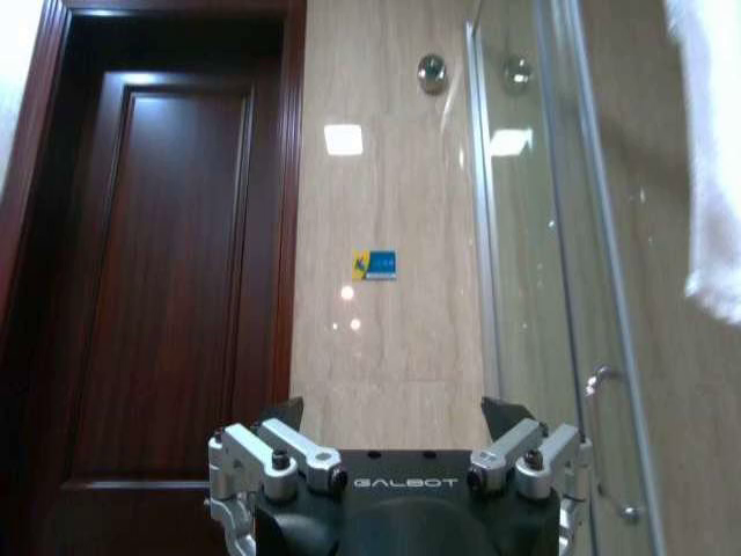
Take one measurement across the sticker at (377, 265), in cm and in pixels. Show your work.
Real size ≈ 10.5 cm
Edges: (353, 265), (395, 265)
Apparent size = 395 − 353 = 42 px
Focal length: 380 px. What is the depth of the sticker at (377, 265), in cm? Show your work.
Depth = focal length × real size / apparent size = 380 × 10.5 / 42 = 95.0 cm
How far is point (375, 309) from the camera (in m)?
0.924
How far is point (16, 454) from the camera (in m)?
0.896
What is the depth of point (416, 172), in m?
1.006
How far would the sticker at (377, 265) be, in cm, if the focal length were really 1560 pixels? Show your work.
Depth = focal length × real size / apparent size = 1560 × 10.5 / 42 = 390.0 cm
